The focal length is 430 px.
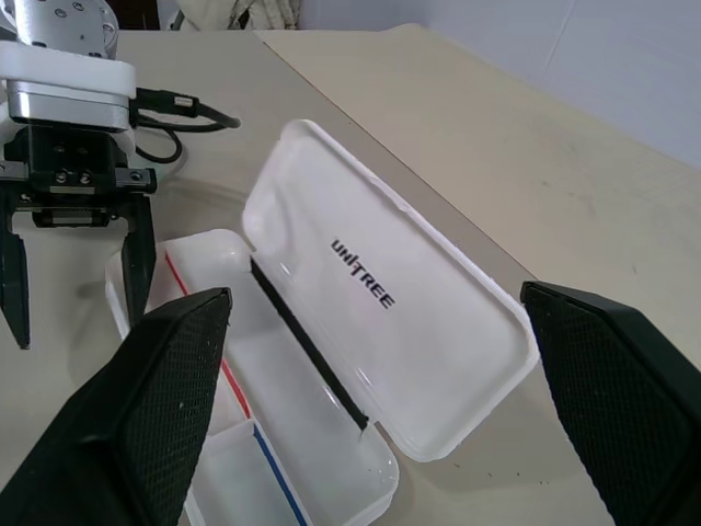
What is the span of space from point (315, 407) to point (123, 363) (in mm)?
176

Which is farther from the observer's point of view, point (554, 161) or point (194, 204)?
point (554, 161)

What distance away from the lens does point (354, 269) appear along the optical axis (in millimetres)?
236

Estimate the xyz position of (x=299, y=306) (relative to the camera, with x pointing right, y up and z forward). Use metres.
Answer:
(-0.027, -0.026, 0.262)

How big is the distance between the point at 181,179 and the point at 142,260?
0.160m

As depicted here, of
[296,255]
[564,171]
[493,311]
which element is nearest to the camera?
[493,311]

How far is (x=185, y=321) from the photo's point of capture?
0.248ft

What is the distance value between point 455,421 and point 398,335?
48mm

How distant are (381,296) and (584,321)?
0.150 meters

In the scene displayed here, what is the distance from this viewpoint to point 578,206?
0.440 m

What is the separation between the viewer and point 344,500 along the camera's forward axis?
19.8cm

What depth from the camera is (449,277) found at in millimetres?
203

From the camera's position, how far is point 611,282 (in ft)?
1.158

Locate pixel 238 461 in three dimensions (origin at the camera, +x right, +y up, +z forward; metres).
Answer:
(-0.050, -0.094, 0.203)

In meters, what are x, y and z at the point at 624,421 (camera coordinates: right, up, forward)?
(0.043, -0.025, 0.066)

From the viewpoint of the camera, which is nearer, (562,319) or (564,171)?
(562,319)

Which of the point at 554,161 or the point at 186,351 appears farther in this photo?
the point at 554,161

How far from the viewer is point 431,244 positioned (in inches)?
8.23

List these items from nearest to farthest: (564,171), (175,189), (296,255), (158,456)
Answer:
(158,456)
(296,255)
(175,189)
(564,171)

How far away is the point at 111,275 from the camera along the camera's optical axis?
27.2cm

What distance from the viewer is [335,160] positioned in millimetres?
249

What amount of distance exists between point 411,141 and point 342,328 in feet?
1.053

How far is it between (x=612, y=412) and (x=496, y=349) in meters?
0.126
